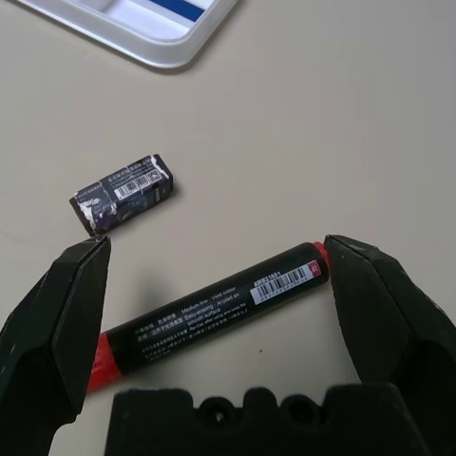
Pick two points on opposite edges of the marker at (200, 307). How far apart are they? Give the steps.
Physical size ≈ 1.7 cm
Edges: (194, 292), (213, 335)
Apparent size = √((213 − 194)² + (335 − 292)²) = 47 px
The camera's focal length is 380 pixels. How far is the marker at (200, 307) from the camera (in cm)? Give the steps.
Distance = focal length × physical size ÷ apparent size = 380 × 1.7 ÷ 47 = 13.7 cm
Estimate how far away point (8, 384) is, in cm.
6.6
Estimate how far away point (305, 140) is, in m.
0.18
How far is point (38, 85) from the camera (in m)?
0.18
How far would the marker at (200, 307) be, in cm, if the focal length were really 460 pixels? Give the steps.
Distance = focal length × physical size ÷ apparent size = 460 × 1.7 ÷ 47 = 16.6 cm
